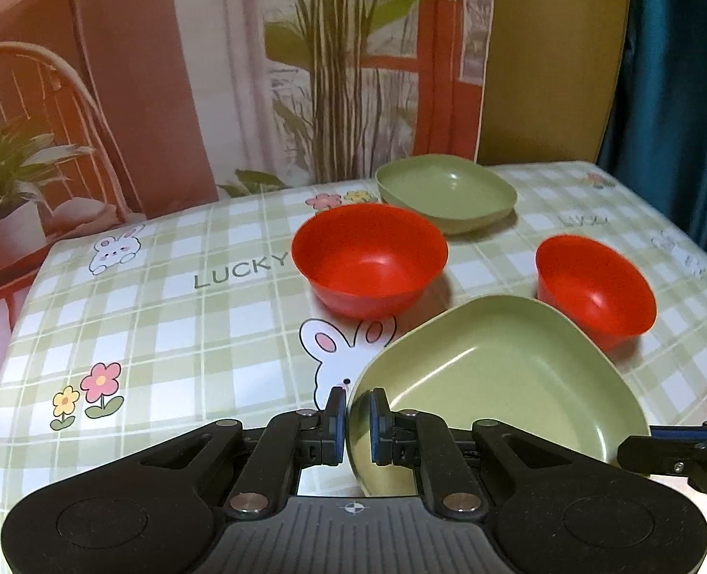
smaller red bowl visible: yes
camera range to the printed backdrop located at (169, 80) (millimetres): 308
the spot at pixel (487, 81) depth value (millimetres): 416
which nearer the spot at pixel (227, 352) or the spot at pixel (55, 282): spot at pixel (227, 352)
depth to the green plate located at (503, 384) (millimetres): 178
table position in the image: (178, 332)
